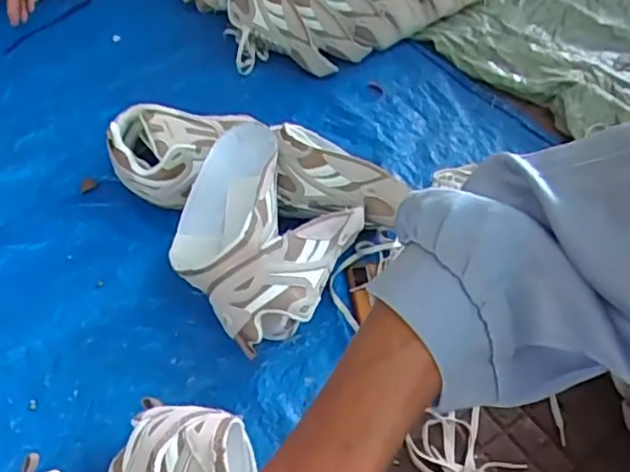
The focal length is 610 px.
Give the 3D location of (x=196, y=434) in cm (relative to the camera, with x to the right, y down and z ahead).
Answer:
(-10.9, 18.3, 56.6)

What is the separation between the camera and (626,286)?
0.27 m

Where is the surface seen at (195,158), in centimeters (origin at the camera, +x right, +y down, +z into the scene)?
(-17.5, -11.3, 89.5)

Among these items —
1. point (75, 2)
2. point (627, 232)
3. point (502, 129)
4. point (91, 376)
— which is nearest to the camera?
point (627, 232)

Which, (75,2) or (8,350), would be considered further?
(75,2)

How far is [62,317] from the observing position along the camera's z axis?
0.83 metres

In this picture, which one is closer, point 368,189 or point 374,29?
point 368,189

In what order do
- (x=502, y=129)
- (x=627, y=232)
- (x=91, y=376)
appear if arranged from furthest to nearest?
(x=502, y=129)
(x=91, y=376)
(x=627, y=232)

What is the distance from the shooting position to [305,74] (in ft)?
3.73

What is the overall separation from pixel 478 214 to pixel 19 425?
657mm

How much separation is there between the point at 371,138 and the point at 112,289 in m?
0.50

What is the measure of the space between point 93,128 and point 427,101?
0.60 m

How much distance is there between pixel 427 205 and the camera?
11.87 inches

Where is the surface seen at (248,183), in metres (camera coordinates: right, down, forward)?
(-0.090, -0.070, 0.830)

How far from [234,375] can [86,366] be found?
0.618 feet

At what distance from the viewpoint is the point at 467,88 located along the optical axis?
117.3 centimetres

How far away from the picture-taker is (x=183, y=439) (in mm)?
566

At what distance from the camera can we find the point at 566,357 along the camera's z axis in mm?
350

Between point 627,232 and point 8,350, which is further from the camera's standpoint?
point 8,350

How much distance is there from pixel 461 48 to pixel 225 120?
520 millimetres

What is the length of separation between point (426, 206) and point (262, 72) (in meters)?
0.88

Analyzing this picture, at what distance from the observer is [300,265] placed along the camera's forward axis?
73.8 cm

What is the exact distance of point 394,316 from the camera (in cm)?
28.2
